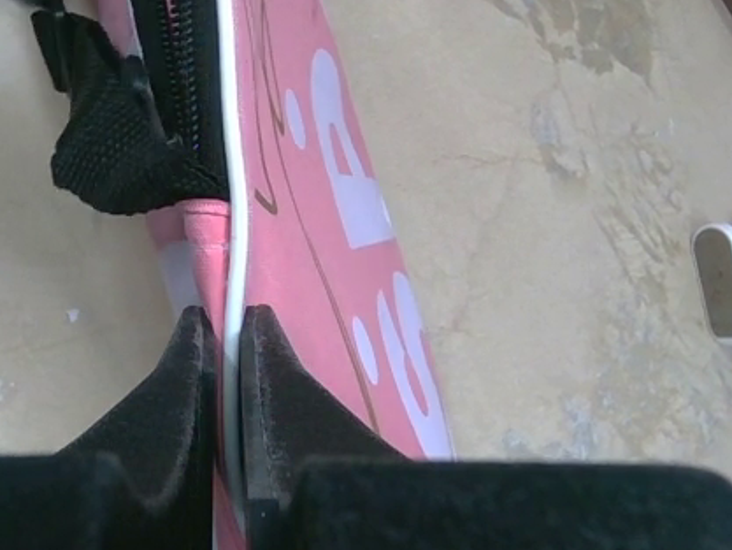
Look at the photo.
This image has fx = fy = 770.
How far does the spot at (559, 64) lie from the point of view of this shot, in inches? approx. 16.9 inches
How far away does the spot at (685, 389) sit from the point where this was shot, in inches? approx. 17.2 inches
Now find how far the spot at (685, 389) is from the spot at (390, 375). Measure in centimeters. approx. 25.9 centimeters
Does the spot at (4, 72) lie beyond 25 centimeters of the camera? yes
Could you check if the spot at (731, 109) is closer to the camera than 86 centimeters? yes
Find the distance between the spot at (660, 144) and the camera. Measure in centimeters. approx. 44.8 centimeters
